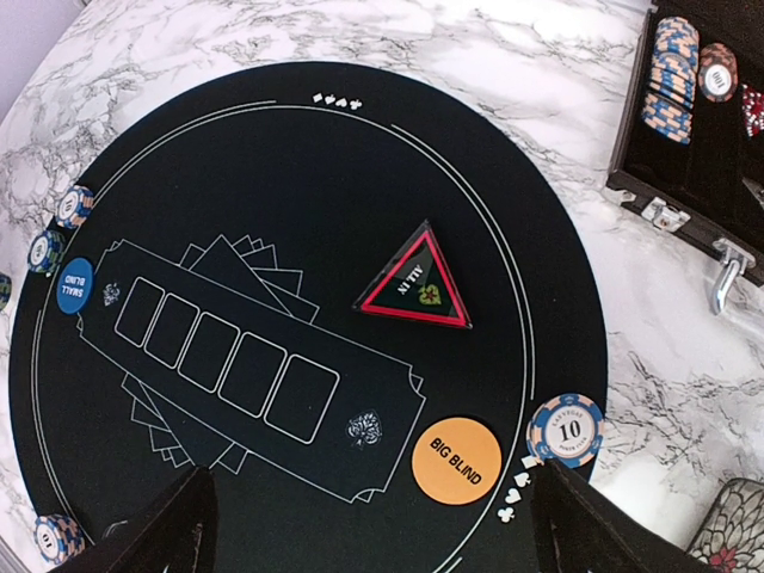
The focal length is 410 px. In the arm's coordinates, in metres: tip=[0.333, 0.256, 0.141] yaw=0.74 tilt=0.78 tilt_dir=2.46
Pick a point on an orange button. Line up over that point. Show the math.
Orange button: at (457, 453)
Going straight down, the gripper lands at: (410, 447)
Offset right in the picture: about 0.026 m
Offset up in the picture: about -0.003 m
Picture right, in the arm's axes = (cos(yaw), sin(yaw)) = (cos(0.74), sin(0.74)) = (0.738, 0.674)
Picture up, in the arm's axes = (-sin(yaw), cos(yaw)) = (-0.674, 0.738)
Move = offset right * picture right + offset up * picture up = 0.026 * (0.738, 0.674) + (-0.003) * (-0.674, 0.738) = (0.021, 0.015) m
New position = tip + move = (0.333, 0.256) + (0.021, 0.015) = (0.354, 0.271) m
Distance to move = sqrt(0.021^2 + 0.015^2) = 0.026 m
Lined up to begin with (within 0.02 m)? 0.026 >= 0.02, so no
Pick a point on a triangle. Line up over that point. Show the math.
Triangle: at (414, 287)
Going straight down, the gripper lands at: (410, 447)
Offset right in the picture: about 0.006 m
Offset up in the picture: about 0.091 m
Picture right, in the arm's axes = (cos(yaw), sin(yaw)) = (cos(0.74), sin(0.74)) = (0.738, 0.674)
Picture up, in the arm's axes = (-sin(yaw), cos(yaw)) = (-0.674, 0.738)
Move = offset right * picture right + offset up * picture up = 0.006 * (0.738, 0.674) + 0.091 * (-0.674, 0.738) = (-0.057, 0.071) m
New position = tip + move = (0.333, 0.256) + (-0.057, 0.071) = (0.276, 0.327) m
Distance to move = sqrt((-0.057)^2 + 0.071^2) = 0.091 m
Lined up to begin with (within 0.02 m)? 0.091 >= 0.02, so no
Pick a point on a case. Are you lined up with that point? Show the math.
Case: at (694, 190)
Going straight down, the gripper lands at: (410, 447)
Offset right in the picture: about 0.192 m
Offset up in the picture: about 0.136 m
Picture right, in the arm's axes = (cos(yaw), sin(yaw)) = (cos(0.74), sin(0.74)) = (0.738, 0.674)
Picture up, in the arm's axes = (-sin(yaw), cos(yaw)) = (-0.674, 0.738)
Move = offset right * picture right + offset up * picture up = 0.192 * (0.738, 0.674) + 0.136 * (-0.674, 0.738) = (0.050, 0.230) m
New position = tip + move = (0.333, 0.256) + (0.050, 0.230) = (0.383, 0.486) m
Distance to move = sqrt(0.050^2 + 0.230^2) = 0.235 m
Lined up (within 0.02 m)? 0.235 >= 0.02, so no
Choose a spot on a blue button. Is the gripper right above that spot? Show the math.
Blue button: at (75, 281)
Going straight down, the gripper lands at: (410, 447)
Offset right in the picture: about -0.271 m
Offset up in the picture: about 0.114 m
Picture right, in the arm's axes = (cos(yaw), sin(yaw)) = (cos(0.74), sin(0.74)) = (0.738, 0.674)
Picture up, in the arm's axes = (-sin(yaw), cos(yaw)) = (-0.674, 0.738)
Move = offset right * picture right + offset up * picture up = -0.271 * (0.738, 0.674) + 0.114 * (-0.674, 0.738) = (-0.277, -0.099) m
New position = tip + move = (0.333, 0.256) + (-0.277, -0.099) = (0.056, 0.157) m
Distance to move = sqrt((-0.277)^2 + (-0.099)^2) = 0.294 m
Lined up (within 0.02 m)? 0.294 >= 0.02, so no
